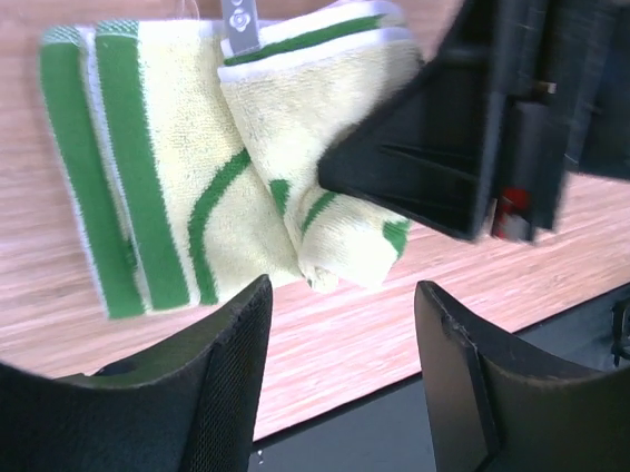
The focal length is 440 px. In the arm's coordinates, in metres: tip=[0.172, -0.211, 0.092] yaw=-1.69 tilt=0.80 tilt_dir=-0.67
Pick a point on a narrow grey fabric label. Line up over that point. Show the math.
Narrow grey fabric label: at (238, 0)
Where the gripper would land: (277, 244)
Offset right in the image ≈ -0.019 m
Offset up in the image ≈ 0.100 m
Image right, in the arm's axes = (cos(yaw), sin(yaw)) = (cos(-1.69), sin(-1.69)) = (-0.119, -0.993)
Image up, in the arm's axes = (-sin(yaw), cos(yaw)) = (0.993, -0.119)
Move = offset right * image right + offset up * image up = -0.019 * (-0.119, -0.993) + 0.100 * (0.993, -0.119) = (0.102, 0.007) m
Goal = tip + move = (0.172, -0.211) + (0.102, 0.007) = (0.274, -0.204) m
Length of the move = sqrt(0.102^2 + 0.007^2) = 0.102 m
Lined up before the move (within 0.02 m)? 0.102 >= 0.02, so no
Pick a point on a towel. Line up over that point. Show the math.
Towel: at (327, 64)
Where the gripper would land: (277, 244)
Offset right in the image ≈ 0.010 m
Offset up in the image ≈ 0.078 m
Image right, in the arm's axes = (cos(yaw), sin(yaw)) = (cos(-1.69), sin(-1.69)) = (-0.119, -0.993)
Image up, in the arm's axes = (-sin(yaw), cos(yaw)) = (0.993, -0.119)
Move = offset right * image right + offset up * image up = 0.010 * (-0.119, -0.993) + 0.078 * (0.993, -0.119) = (0.076, -0.019) m
Goal = tip + move = (0.172, -0.211) + (0.076, -0.019) = (0.248, -0.230) m
Length of the move = sqrt(0.076^2 + (-0.019)^2) = 0.078 m
Lined up before the move (within 0.02 m)? 0.078 >= 0.02, so no
